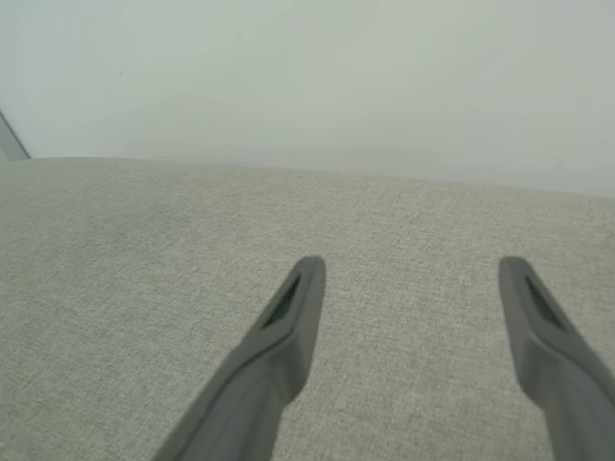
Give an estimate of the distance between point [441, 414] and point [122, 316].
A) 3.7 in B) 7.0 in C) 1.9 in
B
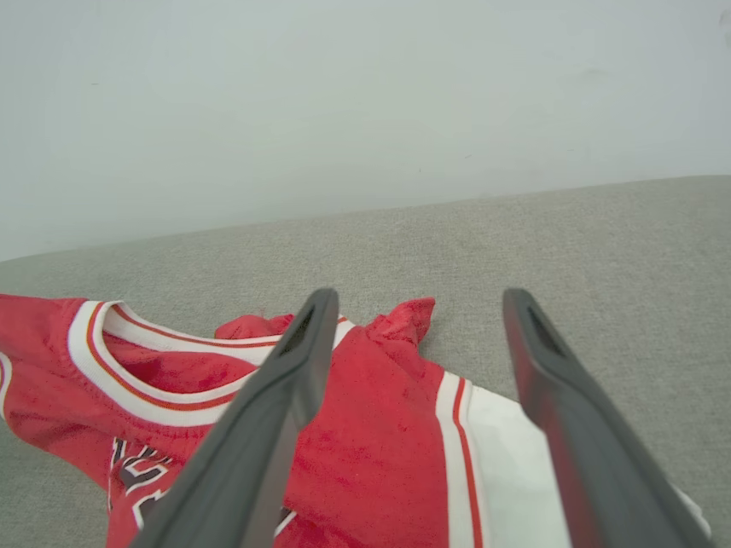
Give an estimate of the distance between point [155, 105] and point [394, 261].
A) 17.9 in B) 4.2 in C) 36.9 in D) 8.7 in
A
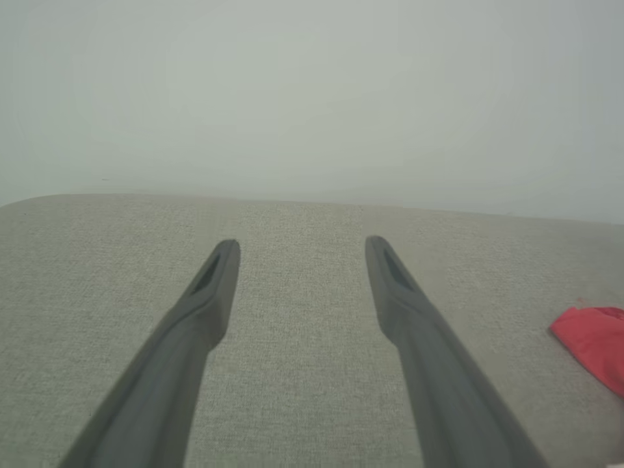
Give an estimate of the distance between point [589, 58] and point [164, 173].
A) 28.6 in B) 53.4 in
A
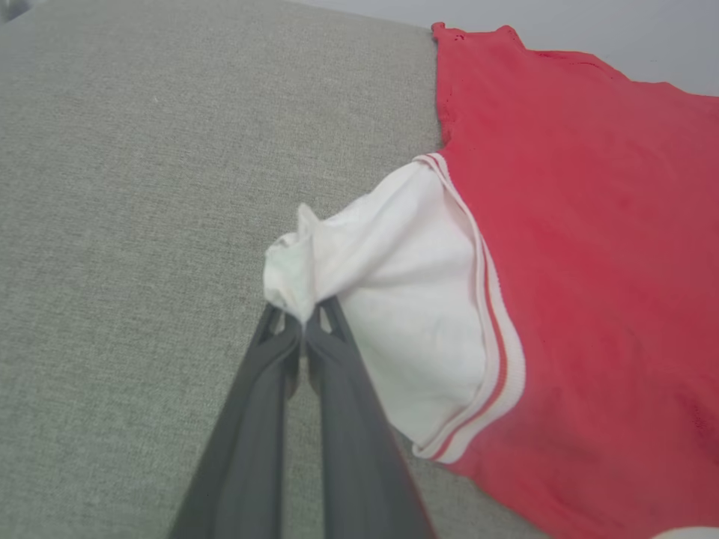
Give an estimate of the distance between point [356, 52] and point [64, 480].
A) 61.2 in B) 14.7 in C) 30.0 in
B
